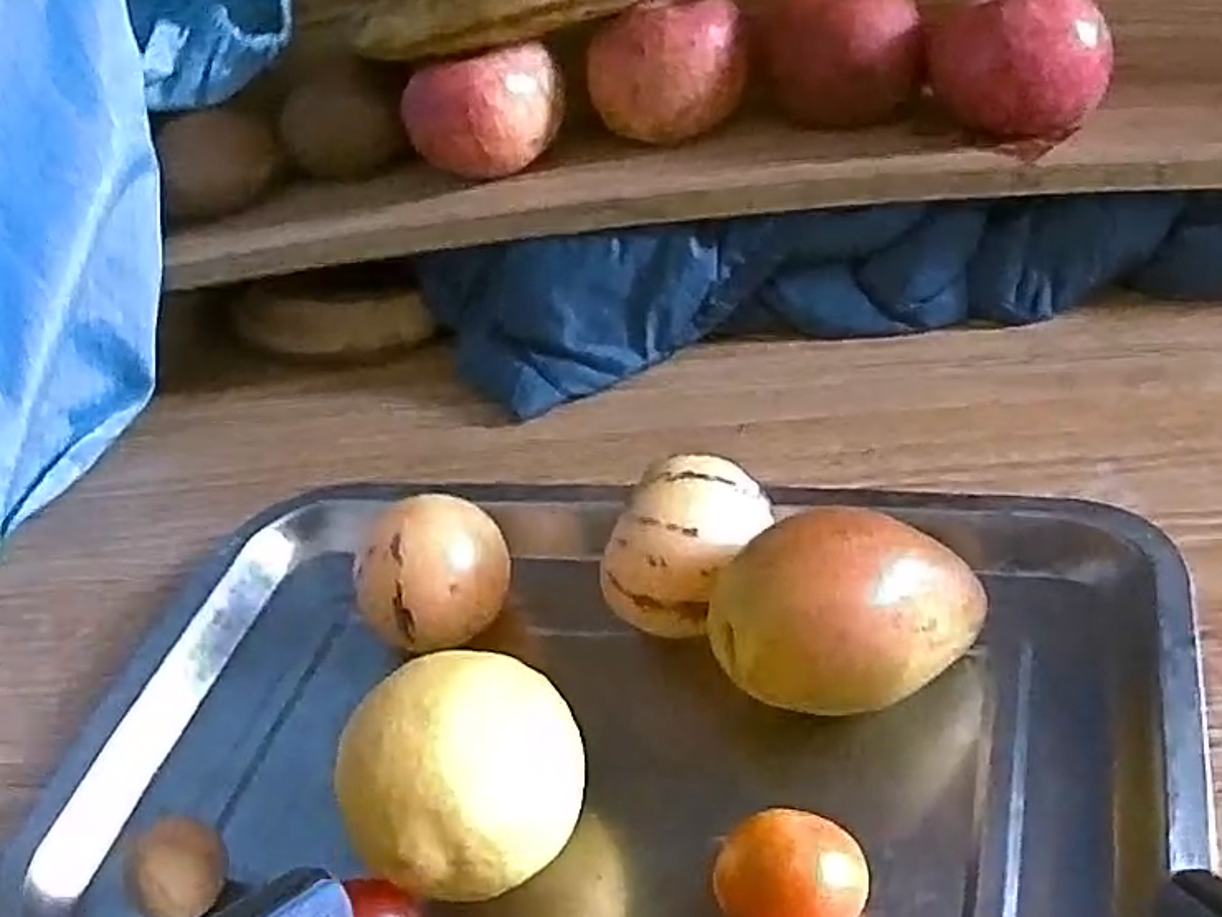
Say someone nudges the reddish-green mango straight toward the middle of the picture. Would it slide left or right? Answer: left
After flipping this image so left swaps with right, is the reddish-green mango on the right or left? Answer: left
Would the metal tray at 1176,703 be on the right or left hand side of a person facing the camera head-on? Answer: left
